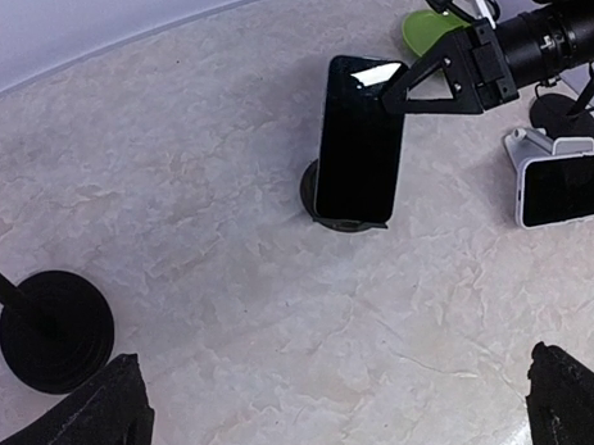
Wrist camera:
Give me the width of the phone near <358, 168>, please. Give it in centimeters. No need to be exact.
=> 7 centimeters
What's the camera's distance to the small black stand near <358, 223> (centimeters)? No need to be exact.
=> 43 centimeters
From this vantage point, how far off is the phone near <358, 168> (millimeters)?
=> 397 millimeters
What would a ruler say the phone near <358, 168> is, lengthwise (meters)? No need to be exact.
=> 0.14 meters
